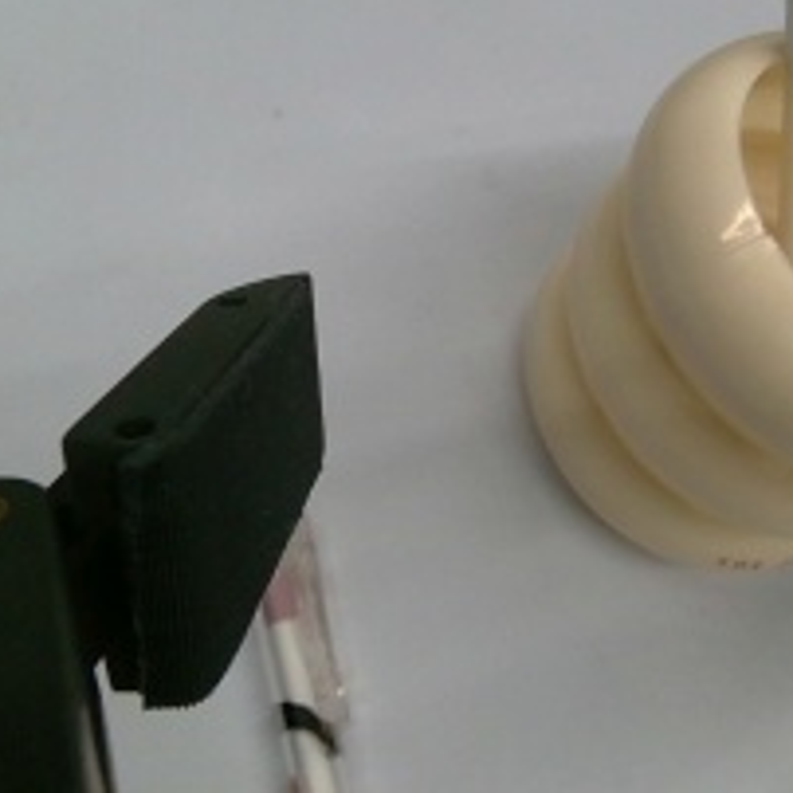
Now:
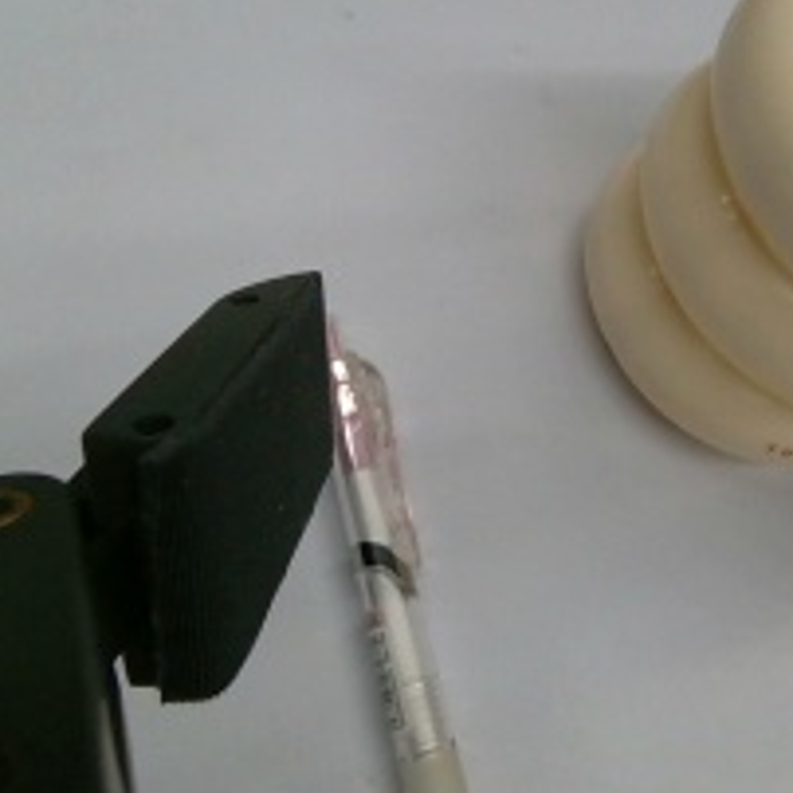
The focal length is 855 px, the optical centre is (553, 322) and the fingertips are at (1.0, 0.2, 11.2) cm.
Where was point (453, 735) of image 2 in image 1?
out of view
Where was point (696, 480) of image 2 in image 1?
[649, 594]
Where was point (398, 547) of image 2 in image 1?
[322, 705]
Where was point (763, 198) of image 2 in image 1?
[677, 333]
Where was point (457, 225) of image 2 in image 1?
[391, 330]
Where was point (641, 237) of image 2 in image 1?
[570, 350]
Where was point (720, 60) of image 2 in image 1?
[631, 179]
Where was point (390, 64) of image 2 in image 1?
[321, 161]
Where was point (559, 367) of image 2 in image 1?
[499, 477]
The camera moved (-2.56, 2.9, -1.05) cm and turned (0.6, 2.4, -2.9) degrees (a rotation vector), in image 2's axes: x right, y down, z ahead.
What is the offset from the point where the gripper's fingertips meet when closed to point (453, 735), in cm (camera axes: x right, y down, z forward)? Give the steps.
Match in image 1: out of view, so can't triangulate
Estimated depth ≈ 17.4 cm
Right of the camera = (x − centre x) × depth / focal length = (453 − 553) × 17.4 / 855 = -2.0 cm
Down from the camera = (y − centre y) × depth / focal length = (735 − 322) × 17.4 / 855 = 8.4 cm
Offset = (right, down, depth) − fingertips = (-2.0, 8.4, 17.4) − (1.0, 0.2, 11.2) = (-3.0, 8.2, 6.2) cm
Between the fingers? no
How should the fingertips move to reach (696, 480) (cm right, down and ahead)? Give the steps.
Match in image 1: (649, 594)
Lens distortion: small
Without the rotation = (649, 594) rotated by (-0.6, -2.4, 2.9) degrees = (599, 607)
Disparity in y = 607 − 480 = 127 px
Pixels from centre = 607 − 322 = 285 px
Depth = (focal length × move down − pixels from centre × move ahead) / disparity = (855 × 2.9 − 285 × (-1.05)) / 127 = (2479.5 − (-299.25)) / 127 = 2778.75 / 127 = 21.9 cm
Right of the camera = (x − centre x) × depth / focal length = (696 − 553) × 21.9 / 855 = 3.7 cm
Down from the camera = (y − centre y) × depth / focal length = (480 − 322) × 21.9 / 855 = 4.0 cm
Offset = (right, down, depth) − fingertips = (3.7, 4.0, 21.9) − (1.0, 0.2, 11.2) = (2.7, 3.8, 10.7) cm
Between the fingers? no
